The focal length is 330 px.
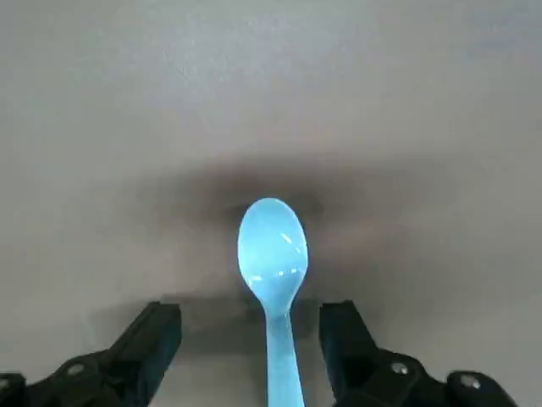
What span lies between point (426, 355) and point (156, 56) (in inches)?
7.79

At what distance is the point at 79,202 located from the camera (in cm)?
15.2

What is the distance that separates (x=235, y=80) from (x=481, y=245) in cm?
14.1

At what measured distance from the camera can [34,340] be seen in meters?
0.17

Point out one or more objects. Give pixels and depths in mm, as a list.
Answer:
- blue spoon [273,254]: 145 mm

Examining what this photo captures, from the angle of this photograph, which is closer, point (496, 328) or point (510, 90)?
point (510, 90)

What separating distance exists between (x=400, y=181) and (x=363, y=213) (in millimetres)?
23

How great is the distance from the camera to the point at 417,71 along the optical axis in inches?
5.51

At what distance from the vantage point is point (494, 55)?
13.9 centimetres

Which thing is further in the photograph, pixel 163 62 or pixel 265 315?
pixel 265 315

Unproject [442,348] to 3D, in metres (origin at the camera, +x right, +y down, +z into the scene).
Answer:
(0.090, 0.075, 0.173)

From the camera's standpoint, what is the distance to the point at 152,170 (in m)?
0.15

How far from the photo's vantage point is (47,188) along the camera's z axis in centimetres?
15.0

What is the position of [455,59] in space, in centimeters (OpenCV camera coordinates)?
(7.8, -6.3, 13.9)

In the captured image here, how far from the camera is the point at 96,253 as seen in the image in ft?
0.52

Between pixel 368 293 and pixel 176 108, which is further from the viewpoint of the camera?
pixel 368 293

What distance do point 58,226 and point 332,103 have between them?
0.14 m

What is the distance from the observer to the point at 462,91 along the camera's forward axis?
5.60 inches
